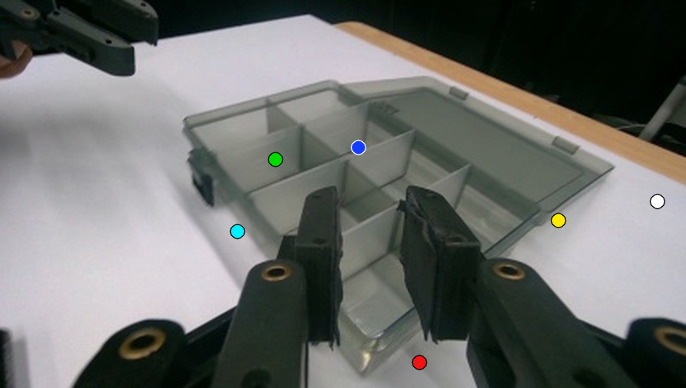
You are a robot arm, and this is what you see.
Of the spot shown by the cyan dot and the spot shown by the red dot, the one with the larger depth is the spot shown by the cyan dot.
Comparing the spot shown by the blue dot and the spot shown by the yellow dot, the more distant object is the spot shown by the blue dot.
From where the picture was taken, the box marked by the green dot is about 24.7 centimeters away.
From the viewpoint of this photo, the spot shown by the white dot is 27.1 centimeters away.
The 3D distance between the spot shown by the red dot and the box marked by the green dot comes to 15.7 centimeters.
